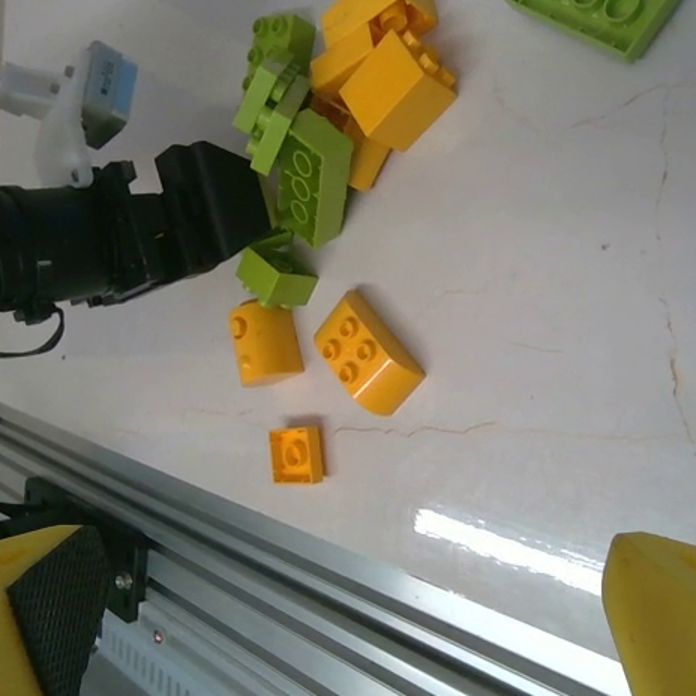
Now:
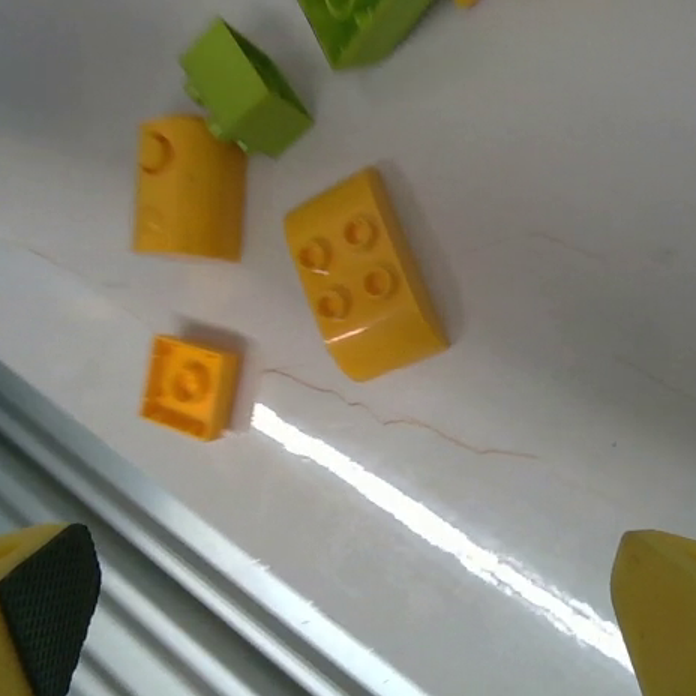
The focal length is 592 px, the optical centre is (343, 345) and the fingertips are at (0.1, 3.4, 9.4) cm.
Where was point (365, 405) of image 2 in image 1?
[394, 429]
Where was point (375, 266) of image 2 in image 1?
[360, 343]
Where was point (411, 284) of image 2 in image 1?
[385, 346]
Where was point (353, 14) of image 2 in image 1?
[309, 219]
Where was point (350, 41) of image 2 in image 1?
[314, 231]
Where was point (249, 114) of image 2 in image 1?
[276, 288]
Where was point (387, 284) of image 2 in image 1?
[368, 350]
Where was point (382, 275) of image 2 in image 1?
[364, 347]
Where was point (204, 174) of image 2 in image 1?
[266, 328]
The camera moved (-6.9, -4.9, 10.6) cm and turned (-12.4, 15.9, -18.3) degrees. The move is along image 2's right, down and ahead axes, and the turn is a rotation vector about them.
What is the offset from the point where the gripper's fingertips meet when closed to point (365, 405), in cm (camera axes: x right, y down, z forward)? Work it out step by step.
Same point in image 1: (394, 429)
Lens distortion: small
Without the rotation = (394, 429) rotated by (12.4, -15.9, 18.3) degrees = (222, 287)
Disparity in x = 222 - 365 = -143 px
Pixels from centre = 222 - 343 = -121 px
Depth = (focal length * move right - pixels from centre * move ahead) / disparity = (592 * (-6.9) - (-121) * 10.6) / (-143) = (-4084.8 - (-1282.6)) / (-143) = -2802.2 / (-143) = 19.6 cm
Right of the camera = (x - centre x) * depth / focal length = (365 - 343) * 19.6 / 592 = 0.7 cm
Down from the camera = (y - centre y) * depth / focal length = (405 - 345) * 19.6 / 592 = 2.0 cm
Offset = (right, down, depth) - fingertips = (0.7, 2.0, 19.6) - (0.1, 3.4, 9.4) = (0.6, -1.4, 10.2) cm
Is that point where the fingertips would close? no
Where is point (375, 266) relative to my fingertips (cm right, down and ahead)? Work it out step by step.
Same point in image 1: (360, 343)
Lens distortion: small
Without the rotation = (360, 343) rotated by (12.4, -15.9, 18.3) degrees = (214, 191)
Disparity in x = 214 - 375 = -161 px
Pixels from centre = 214 - 343 = -129 px
Depth = (focal length * move right - pixels from centre * move ahead) / disparity = (592 * (-6.9) - (-129) * 10.6) / (-161) = (-4084.8 - (-1367.4)) / (-161) = -2717.4 / (-161) = 16.9 cm
Right of the camera = (x - centre x) * depth / focal length = (375 - 343) * 16.9 / 592 = 0.9 cm
Down from the camera = (y - centre y) * depth / focal length = (266 - 345) * 16.9 / 592 = -2.3 cm
Offset = (right, down, depth) - fingertips = (0.9, -2.3, 16.9) - (0.1, 3.4, 9.4) = (0.8, -5.7, 7.5) cm
Is that point where the fingertips would close? no
